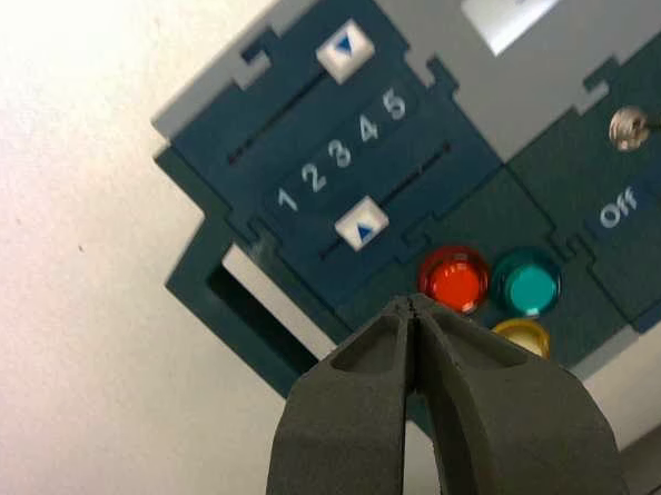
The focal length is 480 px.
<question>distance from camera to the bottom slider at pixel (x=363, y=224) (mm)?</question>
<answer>204 mm</answer>
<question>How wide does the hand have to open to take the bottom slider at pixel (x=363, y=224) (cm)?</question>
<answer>2.0 cm</answer>
